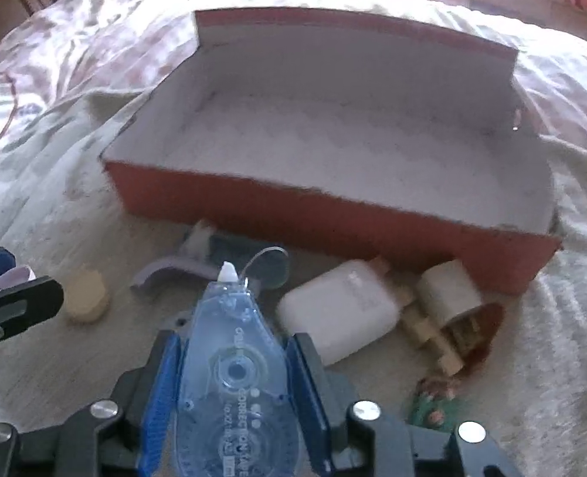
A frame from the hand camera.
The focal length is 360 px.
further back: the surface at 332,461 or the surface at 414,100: The surface at 414,100
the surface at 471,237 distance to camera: 16.4 cm
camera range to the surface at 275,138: 27.6 cm
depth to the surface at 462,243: 16.9 cm
